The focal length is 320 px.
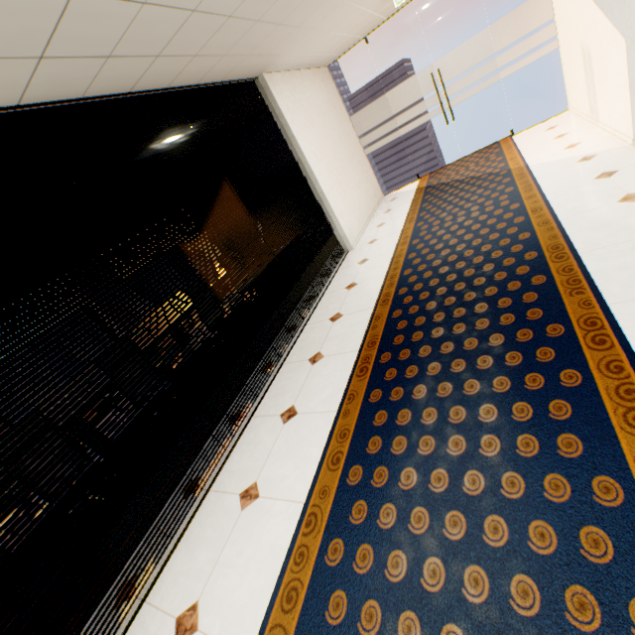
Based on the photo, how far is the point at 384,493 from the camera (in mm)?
1882

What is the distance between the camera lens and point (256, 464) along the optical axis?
2641 mm

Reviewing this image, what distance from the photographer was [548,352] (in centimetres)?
208

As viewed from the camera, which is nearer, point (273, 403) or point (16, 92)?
point (16, 92)

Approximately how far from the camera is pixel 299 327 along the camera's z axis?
4324 millimetres

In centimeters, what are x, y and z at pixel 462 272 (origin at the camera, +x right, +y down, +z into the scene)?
(154, -48, 336)

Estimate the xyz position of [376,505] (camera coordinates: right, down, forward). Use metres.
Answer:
(0.34, 1.09, 1.85)

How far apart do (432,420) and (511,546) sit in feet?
2.59

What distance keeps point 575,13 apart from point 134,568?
7950 millimetres

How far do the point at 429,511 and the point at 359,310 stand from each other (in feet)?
8.09

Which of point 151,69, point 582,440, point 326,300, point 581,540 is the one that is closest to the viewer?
point 581,540

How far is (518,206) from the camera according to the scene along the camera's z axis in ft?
12.8

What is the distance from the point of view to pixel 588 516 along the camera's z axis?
1350 millimetres

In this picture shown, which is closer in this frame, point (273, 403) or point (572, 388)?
point (572, 388)

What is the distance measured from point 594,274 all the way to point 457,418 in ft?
5.27

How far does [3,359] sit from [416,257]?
4089mm

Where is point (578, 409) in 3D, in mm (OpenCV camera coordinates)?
(1406, 493, 1707)

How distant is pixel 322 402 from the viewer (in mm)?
2846

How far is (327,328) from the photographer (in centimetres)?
391

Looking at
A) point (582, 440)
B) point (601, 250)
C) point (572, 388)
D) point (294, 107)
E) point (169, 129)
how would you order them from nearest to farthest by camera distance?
point (582, 440), point (572, 388), point (601, 250), point (169, 129), point (294, 107)

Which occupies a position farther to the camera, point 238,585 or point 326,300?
point 326,300

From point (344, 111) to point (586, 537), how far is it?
26.4 ft

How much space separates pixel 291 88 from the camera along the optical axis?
17.3 feet
